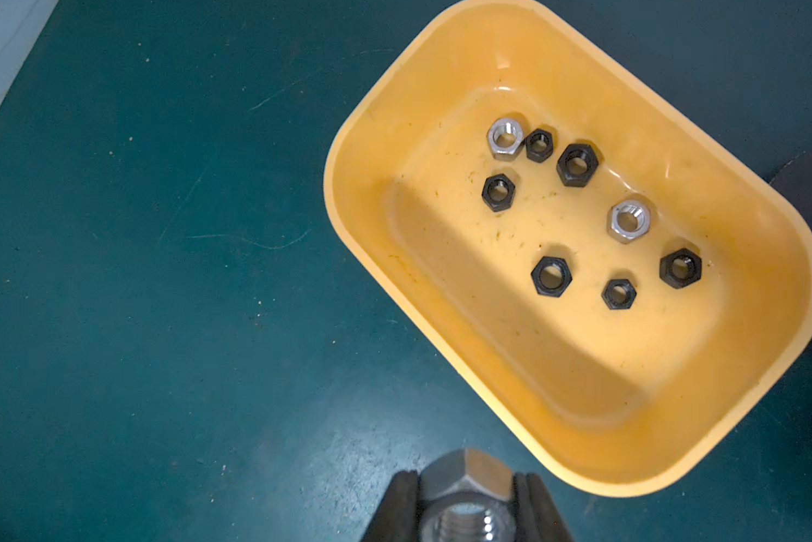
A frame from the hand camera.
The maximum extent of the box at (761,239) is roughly 24.3 centimetres.
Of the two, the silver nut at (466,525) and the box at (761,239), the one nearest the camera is the silver nut.
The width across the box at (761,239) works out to 16.4 centimetres.
